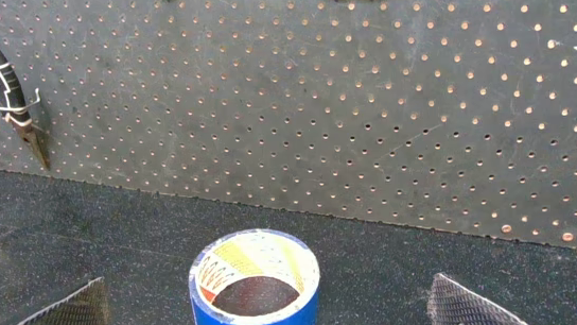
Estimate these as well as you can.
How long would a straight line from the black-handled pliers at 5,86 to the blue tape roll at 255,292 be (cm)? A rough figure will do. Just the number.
33
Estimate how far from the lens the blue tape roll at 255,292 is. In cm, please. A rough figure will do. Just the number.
29
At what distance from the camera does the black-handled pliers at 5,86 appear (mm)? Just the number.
344
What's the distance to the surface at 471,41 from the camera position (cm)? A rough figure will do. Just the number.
29
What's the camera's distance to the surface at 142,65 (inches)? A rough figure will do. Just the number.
14
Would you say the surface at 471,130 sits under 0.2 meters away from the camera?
No
